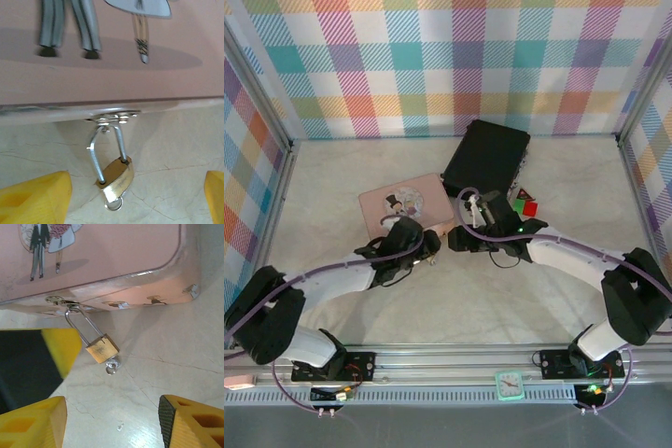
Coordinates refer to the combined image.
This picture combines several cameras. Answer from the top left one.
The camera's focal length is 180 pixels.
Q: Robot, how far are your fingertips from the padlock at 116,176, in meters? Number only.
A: 0.038
